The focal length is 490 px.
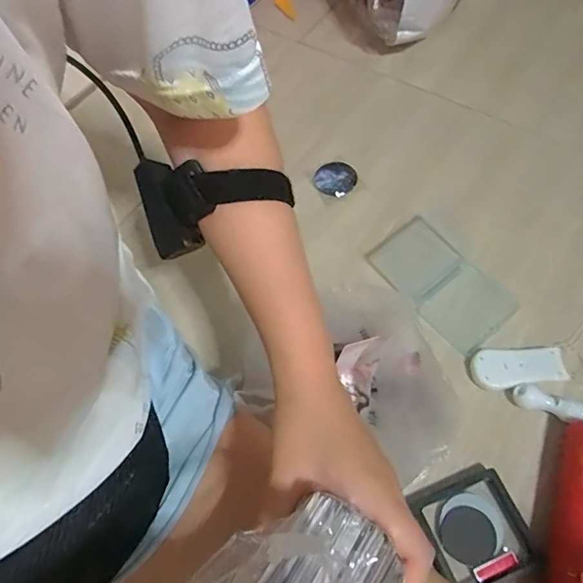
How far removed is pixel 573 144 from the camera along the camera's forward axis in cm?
67.9

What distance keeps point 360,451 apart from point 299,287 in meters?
0.104

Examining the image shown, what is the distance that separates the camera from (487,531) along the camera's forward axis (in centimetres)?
46.1

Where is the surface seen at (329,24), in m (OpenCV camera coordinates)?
(0.064, -0.454, 0.837)

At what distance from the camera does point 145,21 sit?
21.2 cm

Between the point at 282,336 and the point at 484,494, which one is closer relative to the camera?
the point at 282,336

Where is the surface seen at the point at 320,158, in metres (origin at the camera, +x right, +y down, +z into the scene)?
(0.040, -0.187, 0.693)

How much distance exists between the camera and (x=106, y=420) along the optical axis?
29.1 cm

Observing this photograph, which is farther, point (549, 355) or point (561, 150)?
point (561, 150)

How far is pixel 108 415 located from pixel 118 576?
0.141 meters

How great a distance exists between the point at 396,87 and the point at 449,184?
199 millimetres

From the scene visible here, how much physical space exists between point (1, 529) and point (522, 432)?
46.3 cm

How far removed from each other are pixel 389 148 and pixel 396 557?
0.573m

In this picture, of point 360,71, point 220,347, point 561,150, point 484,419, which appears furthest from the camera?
point 360,71

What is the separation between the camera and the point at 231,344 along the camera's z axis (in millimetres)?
575

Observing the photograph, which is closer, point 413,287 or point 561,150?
point 413,287

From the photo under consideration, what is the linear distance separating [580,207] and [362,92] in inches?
13.78

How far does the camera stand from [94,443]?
28.2 centimetres

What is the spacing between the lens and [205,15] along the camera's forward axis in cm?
21.2

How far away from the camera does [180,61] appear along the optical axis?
0.753ft

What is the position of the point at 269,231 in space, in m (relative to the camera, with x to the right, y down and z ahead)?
(-0.014, -0.037, 0.309)

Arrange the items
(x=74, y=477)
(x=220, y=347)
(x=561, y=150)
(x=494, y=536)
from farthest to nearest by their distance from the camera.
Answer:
(x=561, y=150) → (x=220, y=347) → (x=494, y=536) → (x=74, y=477)

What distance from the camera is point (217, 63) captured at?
0.221 metres
